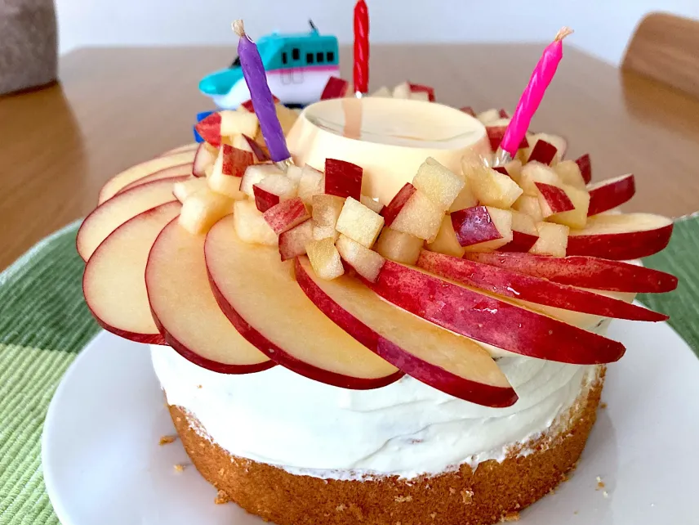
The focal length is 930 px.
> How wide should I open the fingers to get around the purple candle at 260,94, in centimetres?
0.7 centimetres.
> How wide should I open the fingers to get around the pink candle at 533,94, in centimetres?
0.7 centimetres.
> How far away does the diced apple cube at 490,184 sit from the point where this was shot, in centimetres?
33.6 centimetres.
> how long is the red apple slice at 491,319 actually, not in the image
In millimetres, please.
83 millimetres.
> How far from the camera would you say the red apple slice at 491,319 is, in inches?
11.6 inches.
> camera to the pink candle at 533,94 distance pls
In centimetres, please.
33.7 centimetres.
